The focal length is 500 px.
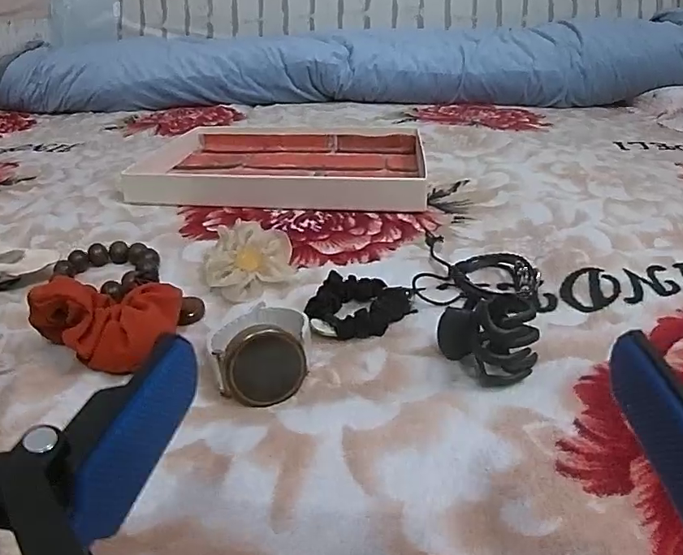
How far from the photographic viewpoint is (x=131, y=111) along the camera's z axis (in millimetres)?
1053

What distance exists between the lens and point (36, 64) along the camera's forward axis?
3.505ft

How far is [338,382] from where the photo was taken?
263 millimetres

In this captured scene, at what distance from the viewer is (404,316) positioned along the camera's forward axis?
1.050ft

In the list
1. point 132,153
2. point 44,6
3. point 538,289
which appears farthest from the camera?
point 44,6

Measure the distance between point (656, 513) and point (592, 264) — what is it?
0.24 meters

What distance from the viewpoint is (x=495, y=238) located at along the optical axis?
16.82 inches

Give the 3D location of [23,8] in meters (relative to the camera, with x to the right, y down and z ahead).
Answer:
(-1.006, -0.743, 1.131)

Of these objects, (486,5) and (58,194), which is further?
(486,5)

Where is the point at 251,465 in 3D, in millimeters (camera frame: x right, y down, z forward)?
(-40, 83, 206)

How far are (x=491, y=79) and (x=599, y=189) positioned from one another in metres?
0.56

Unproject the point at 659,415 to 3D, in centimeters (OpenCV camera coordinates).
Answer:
(6.2, 3.1, 8.3)

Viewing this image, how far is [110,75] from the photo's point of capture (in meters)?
1.03

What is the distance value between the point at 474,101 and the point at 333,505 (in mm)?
968

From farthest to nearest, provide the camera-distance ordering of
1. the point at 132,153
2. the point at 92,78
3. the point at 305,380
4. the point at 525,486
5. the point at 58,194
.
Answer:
the point at 92,78, the point at 132,153, the point at 58,194, the point at 305,380, the point at 525,486

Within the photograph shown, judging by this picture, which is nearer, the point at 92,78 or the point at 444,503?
the point at 444,503

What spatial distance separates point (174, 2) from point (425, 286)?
1414 mm

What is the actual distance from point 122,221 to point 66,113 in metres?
0.87

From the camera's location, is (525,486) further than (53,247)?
No

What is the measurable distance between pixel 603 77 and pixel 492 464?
1.01 meters

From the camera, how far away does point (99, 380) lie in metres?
0.26

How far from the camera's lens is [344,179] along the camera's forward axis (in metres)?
0.47

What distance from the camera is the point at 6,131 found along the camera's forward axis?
0.98 meters
